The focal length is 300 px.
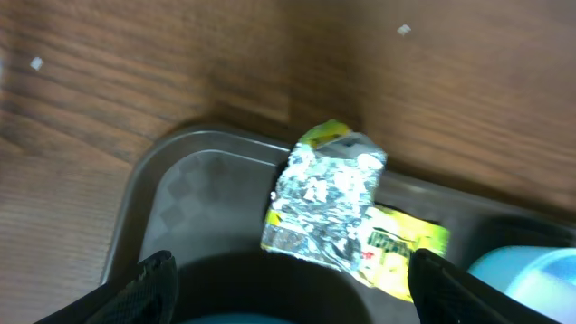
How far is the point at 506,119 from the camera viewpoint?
0.759 ft

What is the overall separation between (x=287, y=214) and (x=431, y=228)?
0.111 metres

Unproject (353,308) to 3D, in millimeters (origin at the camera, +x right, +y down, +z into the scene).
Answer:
(46, 103, 204)

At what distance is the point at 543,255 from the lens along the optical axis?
184 mm

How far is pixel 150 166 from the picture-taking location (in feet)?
0.573

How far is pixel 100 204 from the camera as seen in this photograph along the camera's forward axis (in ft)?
0.585

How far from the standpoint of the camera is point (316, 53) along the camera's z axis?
20.3 cm

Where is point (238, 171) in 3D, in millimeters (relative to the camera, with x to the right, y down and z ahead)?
(-32, 6, 189)

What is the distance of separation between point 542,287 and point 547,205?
6.5 centimetres

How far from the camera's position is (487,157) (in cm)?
22.8

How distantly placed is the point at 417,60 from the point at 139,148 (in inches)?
8.01

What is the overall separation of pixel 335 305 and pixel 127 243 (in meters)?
0.141

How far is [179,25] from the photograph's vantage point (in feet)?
0.613

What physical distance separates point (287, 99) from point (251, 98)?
0.024m

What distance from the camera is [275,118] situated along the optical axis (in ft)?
0.649

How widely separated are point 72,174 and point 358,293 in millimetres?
200

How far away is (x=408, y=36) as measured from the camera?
216 millimetres

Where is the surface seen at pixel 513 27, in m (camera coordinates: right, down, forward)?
(0.181, -0.108, 0.232)

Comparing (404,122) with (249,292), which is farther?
(404,122)

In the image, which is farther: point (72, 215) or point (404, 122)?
point (404, 122)

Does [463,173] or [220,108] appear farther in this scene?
[463,173]
